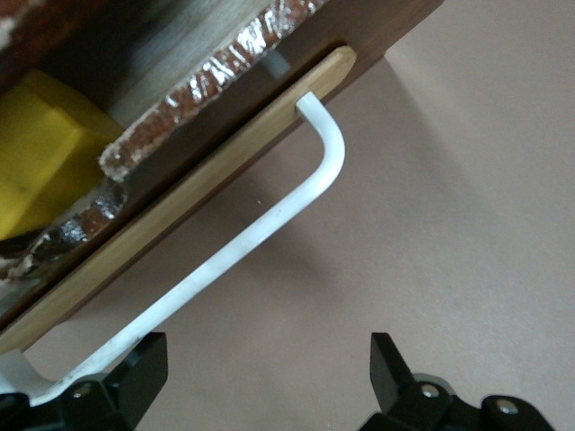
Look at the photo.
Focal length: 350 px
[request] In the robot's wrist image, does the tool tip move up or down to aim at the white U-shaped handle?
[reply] Go up.
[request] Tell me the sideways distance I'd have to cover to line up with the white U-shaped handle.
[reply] About 18 mm to the right.
